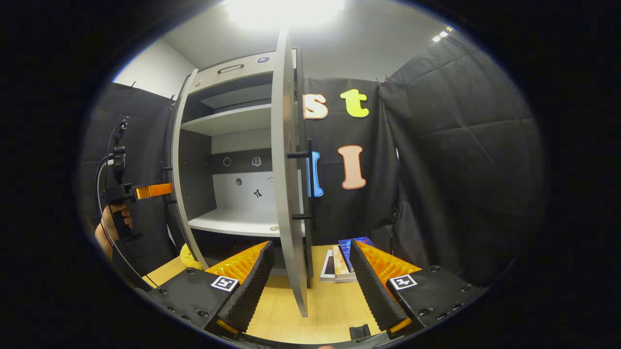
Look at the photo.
The depth of the spot at pixel [405, 119] is 74.8 centimetres.
The spot at pixel [243, 222] has a depth from the camera of 54.0 centimetres.
The distance from the camera to the spot at pixel [250, 120] is 53.0 centimetres.
The spot at pixel [439, 131] is at a depth of 51.3 centimetres.
